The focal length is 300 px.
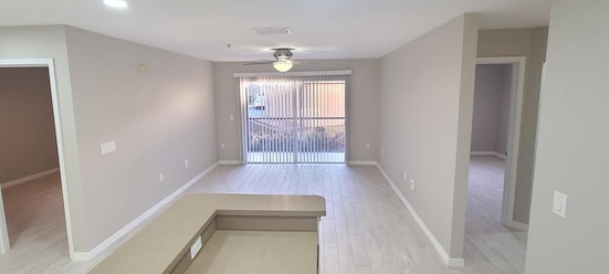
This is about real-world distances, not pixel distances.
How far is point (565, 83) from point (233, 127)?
5.82 meters

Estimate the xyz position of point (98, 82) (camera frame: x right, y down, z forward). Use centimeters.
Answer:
(-210, -56, 296)

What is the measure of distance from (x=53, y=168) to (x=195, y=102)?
3.53 m

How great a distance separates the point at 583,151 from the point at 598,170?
113 mm

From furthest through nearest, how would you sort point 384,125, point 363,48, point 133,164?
point 384,125, point 363,48, point 133,164

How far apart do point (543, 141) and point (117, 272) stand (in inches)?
85.9

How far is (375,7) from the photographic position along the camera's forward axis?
2200mm

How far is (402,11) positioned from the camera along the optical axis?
2.35m

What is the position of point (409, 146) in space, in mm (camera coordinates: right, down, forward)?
(1419, 125, 4095)

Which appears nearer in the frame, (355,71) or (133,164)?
(133,164)

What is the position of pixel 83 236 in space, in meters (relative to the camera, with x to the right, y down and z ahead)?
(-2.18, 0.98, 2.88)

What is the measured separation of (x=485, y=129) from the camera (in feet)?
24.6

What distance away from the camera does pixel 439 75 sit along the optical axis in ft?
9.92

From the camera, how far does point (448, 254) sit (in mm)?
2854

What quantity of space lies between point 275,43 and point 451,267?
316 cm

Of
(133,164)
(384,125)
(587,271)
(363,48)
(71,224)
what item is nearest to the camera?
(587,271)

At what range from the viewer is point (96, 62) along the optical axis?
2920 mm

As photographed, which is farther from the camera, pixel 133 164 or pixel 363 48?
pixel 363 48

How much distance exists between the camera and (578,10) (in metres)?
1.46

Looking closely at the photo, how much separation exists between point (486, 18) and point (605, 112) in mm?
1658

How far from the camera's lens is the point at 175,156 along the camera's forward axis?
466cm

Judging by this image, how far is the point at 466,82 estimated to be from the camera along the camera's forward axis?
2.54m

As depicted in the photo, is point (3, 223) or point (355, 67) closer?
point (3, 223)
